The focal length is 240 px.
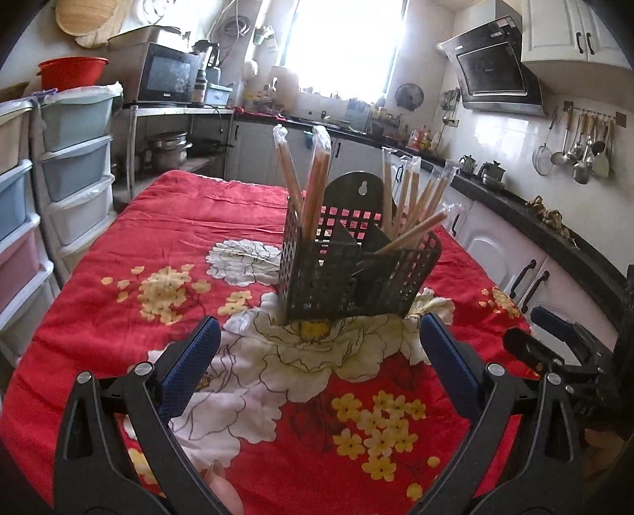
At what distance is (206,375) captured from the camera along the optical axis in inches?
6.98

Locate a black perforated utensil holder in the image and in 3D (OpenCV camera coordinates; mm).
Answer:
(357,273), at (42, 21, 249)

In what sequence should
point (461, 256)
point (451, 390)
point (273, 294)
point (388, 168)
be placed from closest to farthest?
point (451, 390) → point (388, 168) → point (273, 294) → point (461, 256)

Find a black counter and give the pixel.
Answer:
[535, 222]

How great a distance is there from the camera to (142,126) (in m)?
1.020

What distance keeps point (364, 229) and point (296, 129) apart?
5.411ft

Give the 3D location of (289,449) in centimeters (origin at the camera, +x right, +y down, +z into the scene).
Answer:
(-2.0, 14.8, 14.0)

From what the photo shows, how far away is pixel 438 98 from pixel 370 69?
746mm

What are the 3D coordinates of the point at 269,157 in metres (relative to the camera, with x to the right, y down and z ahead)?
(-0.366, -0.747, 1.792)

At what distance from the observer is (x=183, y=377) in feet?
0.224

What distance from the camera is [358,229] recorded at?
0.993ft

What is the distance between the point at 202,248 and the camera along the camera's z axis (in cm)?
33.1

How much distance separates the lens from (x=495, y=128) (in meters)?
1.150

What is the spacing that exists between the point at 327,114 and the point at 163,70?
171.3 cm

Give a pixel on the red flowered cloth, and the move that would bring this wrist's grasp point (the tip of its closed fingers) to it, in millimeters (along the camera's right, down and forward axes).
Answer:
(167,237), offset (-232, -58, 198)

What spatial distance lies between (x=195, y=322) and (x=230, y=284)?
72 mm

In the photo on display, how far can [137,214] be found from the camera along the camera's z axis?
35.9 cm

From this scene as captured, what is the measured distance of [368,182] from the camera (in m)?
0.275

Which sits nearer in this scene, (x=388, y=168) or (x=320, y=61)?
(x=388, y=168)

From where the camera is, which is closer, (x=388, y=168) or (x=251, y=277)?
(x=388, y=168)
